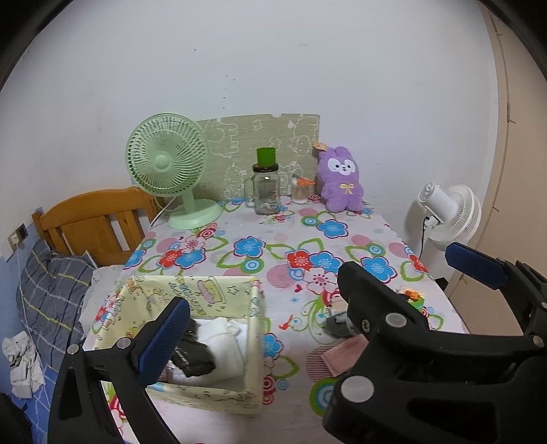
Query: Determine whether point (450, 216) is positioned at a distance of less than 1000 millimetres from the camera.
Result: yes
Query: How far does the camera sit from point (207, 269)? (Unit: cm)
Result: 42.1 centimetres or so.
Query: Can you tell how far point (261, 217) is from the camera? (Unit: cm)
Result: 60.0 centimetres or so.
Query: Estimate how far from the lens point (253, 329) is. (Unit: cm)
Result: 19.8 centimetres.
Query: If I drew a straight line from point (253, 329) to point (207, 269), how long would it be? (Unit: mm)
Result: Roughly 255 millimetres.
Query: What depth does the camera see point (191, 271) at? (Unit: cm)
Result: Depth: 41.7 centimetres.
